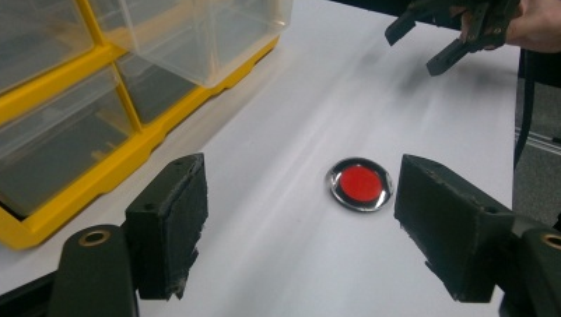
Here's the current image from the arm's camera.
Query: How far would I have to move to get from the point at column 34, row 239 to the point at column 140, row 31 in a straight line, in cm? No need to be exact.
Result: 19
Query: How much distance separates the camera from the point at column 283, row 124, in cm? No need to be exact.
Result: 36
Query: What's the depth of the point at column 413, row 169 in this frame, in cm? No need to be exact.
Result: 9
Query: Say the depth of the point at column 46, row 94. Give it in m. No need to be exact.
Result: 0.20
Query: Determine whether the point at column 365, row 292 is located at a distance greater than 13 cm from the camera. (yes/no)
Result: Yes.
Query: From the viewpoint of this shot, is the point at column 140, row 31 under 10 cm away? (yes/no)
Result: No.
